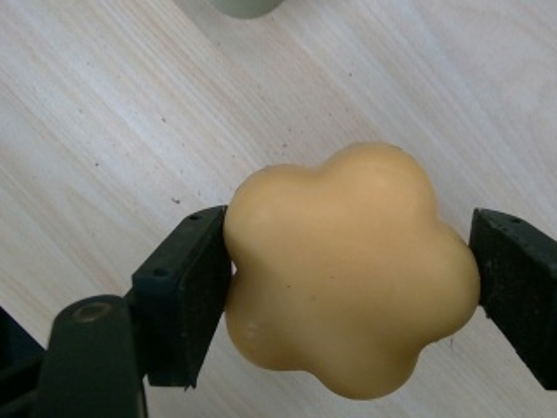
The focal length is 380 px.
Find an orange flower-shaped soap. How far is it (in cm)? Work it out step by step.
Location: (355, 284)
Endpoints: (227, 307), (463, 245)
Apparent size = sqrt((463 - 227)^2 + (307 - 245)^2) = 244 px
Real size ≈ 5.3 cm
Distance from the camera = focal length * real size / apparent size = 380 * 5.3 / 244 = 8.3 cm
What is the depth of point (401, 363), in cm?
8.0
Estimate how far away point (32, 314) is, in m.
0.179
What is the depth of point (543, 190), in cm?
17.1
